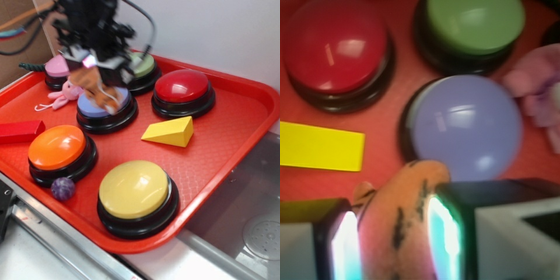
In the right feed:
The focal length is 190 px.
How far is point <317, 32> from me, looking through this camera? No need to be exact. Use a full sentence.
From the viewpoint of this photo, point <317, 32> is 5in away.
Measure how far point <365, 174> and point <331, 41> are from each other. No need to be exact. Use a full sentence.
Taking depth into account, point <365, 174> and point <331, 41> are 4in apart.
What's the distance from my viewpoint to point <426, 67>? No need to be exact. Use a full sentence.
Judging by eye, point <426, 67> is 6in from the camera.
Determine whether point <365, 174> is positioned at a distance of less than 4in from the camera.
no
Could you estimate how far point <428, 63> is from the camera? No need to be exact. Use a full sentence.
The photo places point <428, 63> at a depth of 6in.
